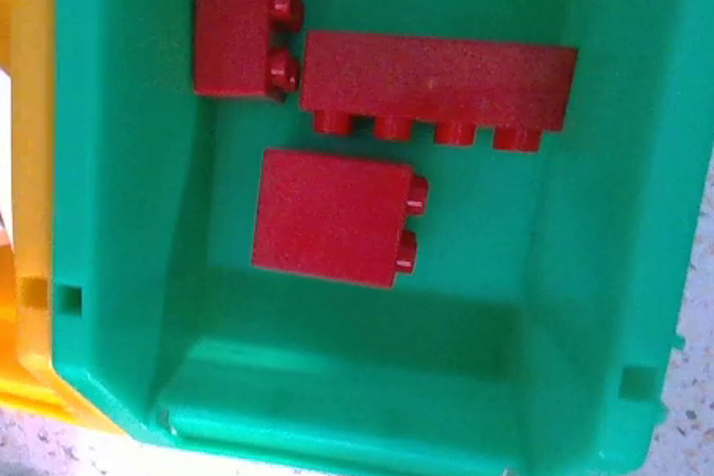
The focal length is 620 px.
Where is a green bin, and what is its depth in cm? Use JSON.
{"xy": [358, 372], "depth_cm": 19.5}
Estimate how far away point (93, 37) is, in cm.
11.9
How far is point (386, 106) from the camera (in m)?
0.151
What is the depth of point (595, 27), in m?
0.140
